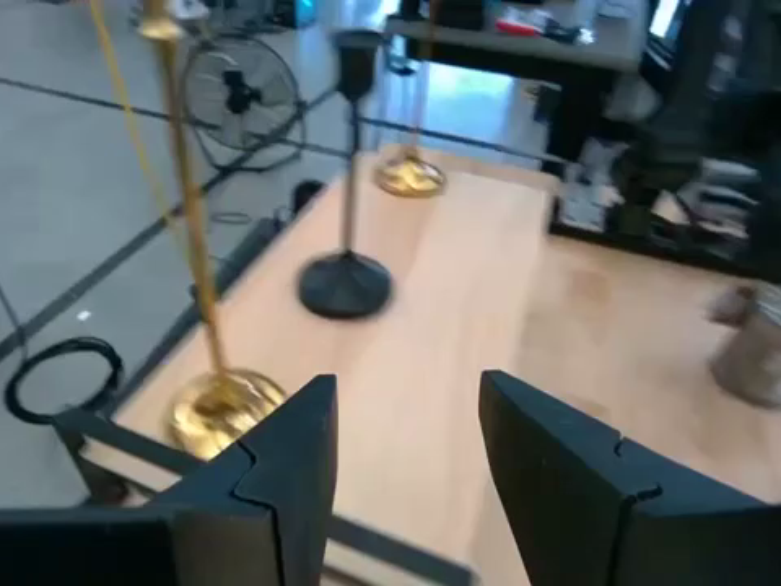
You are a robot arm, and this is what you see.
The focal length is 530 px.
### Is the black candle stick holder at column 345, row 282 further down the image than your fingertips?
no

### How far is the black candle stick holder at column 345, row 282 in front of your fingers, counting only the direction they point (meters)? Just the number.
0.249

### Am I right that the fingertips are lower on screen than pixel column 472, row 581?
no

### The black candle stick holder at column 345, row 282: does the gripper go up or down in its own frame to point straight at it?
down

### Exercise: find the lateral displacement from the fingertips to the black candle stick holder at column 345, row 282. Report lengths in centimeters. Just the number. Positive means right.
-1.8

